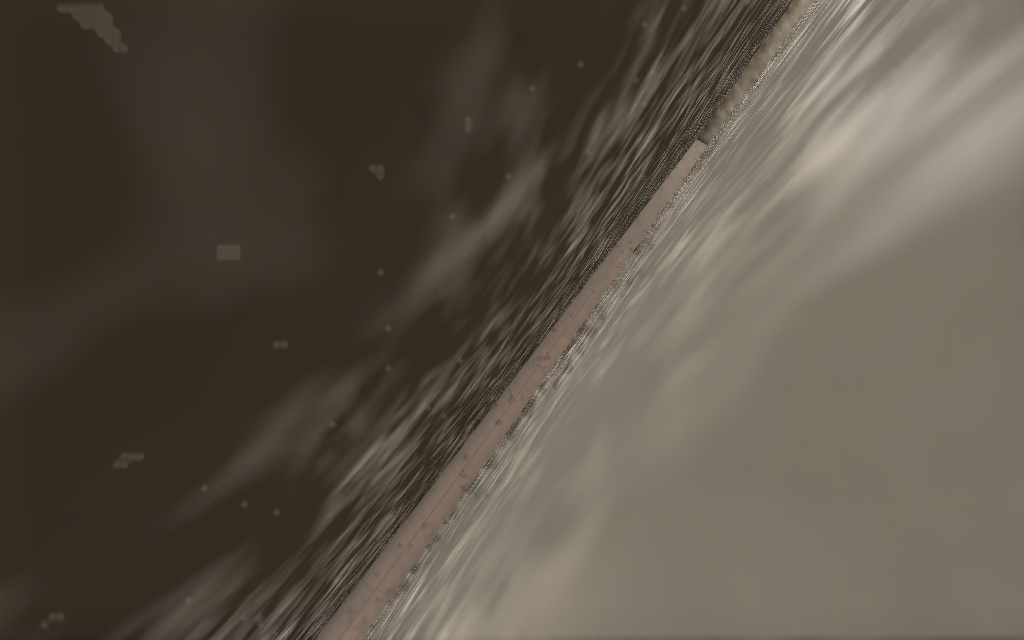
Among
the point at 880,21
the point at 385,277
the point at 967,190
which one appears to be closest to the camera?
the point at 967,190

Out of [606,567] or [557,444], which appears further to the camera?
[557,444]

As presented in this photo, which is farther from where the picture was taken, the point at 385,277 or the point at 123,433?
the point at 385,277

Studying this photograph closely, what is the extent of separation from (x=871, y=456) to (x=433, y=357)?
194mm

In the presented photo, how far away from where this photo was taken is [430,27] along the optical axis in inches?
2.70

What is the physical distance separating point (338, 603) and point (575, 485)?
0.88 meters

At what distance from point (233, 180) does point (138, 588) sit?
0.389 feet

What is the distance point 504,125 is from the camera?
115 millimetres

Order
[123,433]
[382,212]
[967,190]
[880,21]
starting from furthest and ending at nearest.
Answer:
[880,21], [382,212], [123,433], [967,190]

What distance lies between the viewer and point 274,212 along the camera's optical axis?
0.06 meters

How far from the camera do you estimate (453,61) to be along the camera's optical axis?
79 millimetres

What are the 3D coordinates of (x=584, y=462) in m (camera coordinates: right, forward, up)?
(0.022, 0.115, -0.044)

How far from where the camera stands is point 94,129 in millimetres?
39

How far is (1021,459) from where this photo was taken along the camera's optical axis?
0.076 ft

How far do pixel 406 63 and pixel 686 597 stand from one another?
0.300ft

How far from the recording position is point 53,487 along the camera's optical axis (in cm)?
6.1

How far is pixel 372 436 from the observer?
0.668 feet

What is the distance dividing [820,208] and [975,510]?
0.240 feet

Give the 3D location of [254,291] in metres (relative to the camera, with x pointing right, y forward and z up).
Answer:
(-0.049, 0.071, 0.005)

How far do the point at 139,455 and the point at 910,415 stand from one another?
11.5 centimetres

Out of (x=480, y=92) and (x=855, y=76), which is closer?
(x=480, y=92)

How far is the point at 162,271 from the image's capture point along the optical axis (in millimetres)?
54

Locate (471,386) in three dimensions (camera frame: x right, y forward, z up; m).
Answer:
(-0.047, 0.429, -0.077)
